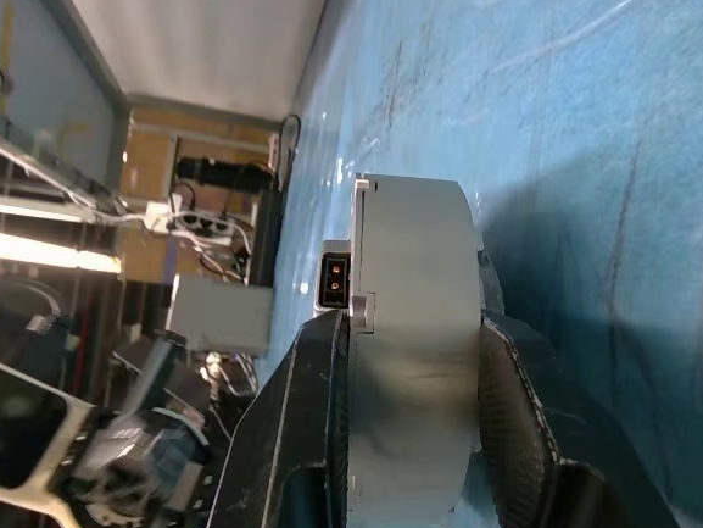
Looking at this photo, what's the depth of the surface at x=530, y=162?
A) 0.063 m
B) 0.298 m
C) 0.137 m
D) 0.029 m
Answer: C) 0.137 m
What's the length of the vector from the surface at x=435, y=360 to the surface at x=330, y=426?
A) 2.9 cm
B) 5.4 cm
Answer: A) 2.9 cm
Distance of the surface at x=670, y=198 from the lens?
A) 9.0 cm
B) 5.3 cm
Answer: A) 9.0 cm
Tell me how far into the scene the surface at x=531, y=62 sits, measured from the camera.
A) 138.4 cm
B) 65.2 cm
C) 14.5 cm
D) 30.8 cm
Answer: C) 14.5 cm
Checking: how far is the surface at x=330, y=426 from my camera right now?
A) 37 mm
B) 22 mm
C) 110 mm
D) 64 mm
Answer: D) 64 mm
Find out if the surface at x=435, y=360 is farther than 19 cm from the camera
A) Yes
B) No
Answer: B) No
